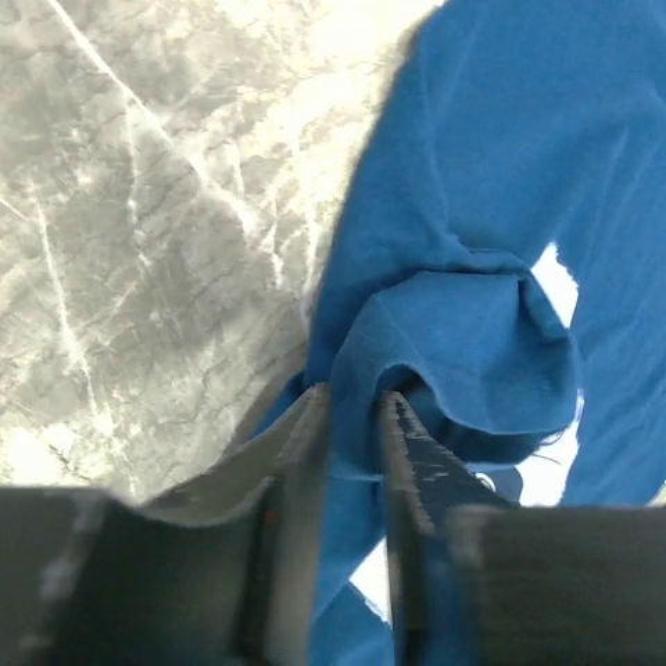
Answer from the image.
> Estimate the distance from the camera to the blue cloth at column 579, row 128. A rough figure will do.
Approximately 0.27 meters.
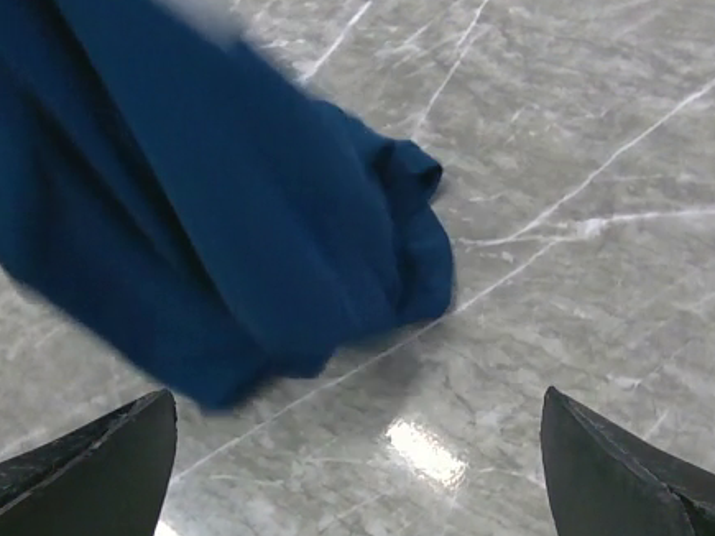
> Estimate the distance from the camera to the blue cloth at column 202, row 211. A rough figure will do.
Approximately 0.27 meters.
